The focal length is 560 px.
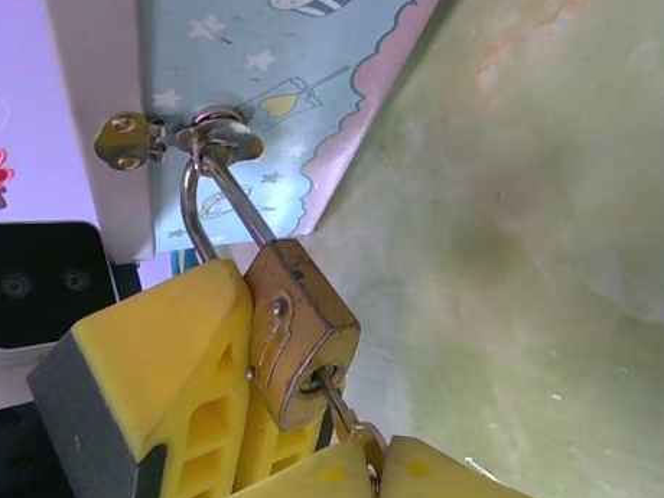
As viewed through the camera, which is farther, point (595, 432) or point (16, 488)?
point (16, 488)

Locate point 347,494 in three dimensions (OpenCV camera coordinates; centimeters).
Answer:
(0.2, 3.2, 7.3)

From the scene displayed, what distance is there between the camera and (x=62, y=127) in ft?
2.355

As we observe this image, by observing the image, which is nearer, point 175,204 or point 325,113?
point 325,113

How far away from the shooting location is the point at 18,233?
0.605 feet

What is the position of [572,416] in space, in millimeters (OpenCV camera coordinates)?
(47, 33, 107)

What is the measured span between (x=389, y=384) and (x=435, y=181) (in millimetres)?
71

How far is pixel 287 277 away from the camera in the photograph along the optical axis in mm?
107

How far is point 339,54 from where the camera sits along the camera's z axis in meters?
0.126

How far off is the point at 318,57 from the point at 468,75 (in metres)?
0.034

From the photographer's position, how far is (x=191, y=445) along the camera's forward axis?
11.5cm

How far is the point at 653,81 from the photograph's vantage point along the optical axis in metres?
0.084

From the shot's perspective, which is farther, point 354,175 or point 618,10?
point 354,175

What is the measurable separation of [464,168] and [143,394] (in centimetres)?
8.5

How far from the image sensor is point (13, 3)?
70.6cm

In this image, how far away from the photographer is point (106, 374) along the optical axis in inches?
4.48

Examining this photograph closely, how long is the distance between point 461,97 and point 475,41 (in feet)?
0.042

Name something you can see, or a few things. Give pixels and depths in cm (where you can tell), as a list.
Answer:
- thin key (344, 412)
- small brass padlock (293, 322): 10.5 cm
